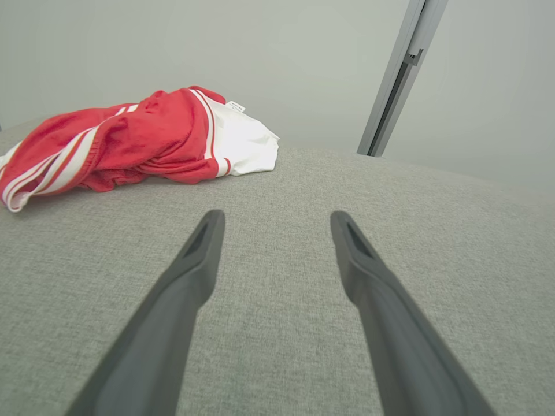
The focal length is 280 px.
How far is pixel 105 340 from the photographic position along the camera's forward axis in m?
0.157

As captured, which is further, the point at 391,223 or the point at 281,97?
the point at 281,97

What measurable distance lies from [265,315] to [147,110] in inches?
9.38

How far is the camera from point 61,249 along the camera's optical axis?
0.653 ft

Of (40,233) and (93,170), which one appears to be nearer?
(40,233)

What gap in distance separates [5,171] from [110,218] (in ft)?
0.300

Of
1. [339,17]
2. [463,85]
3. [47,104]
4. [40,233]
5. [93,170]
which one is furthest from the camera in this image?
[47,104]

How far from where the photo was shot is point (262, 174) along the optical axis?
1.033ft

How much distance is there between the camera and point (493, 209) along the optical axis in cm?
32.4

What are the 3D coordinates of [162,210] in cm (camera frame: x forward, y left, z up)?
(24.3, 9.7, -0.2)

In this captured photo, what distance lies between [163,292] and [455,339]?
7.70 inches

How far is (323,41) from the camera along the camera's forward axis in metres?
0.582

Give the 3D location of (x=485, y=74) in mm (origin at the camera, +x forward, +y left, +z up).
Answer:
(593, -463, 297)

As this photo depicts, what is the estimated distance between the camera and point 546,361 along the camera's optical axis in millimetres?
178

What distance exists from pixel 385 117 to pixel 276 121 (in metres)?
0.271

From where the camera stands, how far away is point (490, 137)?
0.675 meters

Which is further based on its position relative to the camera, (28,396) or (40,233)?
(40,233)

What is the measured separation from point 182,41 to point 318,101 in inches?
12.87

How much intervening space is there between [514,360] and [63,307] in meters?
0.284

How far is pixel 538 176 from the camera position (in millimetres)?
720

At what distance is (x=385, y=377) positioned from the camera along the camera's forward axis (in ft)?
0.201

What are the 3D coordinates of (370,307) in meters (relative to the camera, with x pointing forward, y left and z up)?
(0.070, -0.023, -0.025)

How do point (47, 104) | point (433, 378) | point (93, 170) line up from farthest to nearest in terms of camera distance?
point (47, 104) > point (93, 170) > point (433, 378)
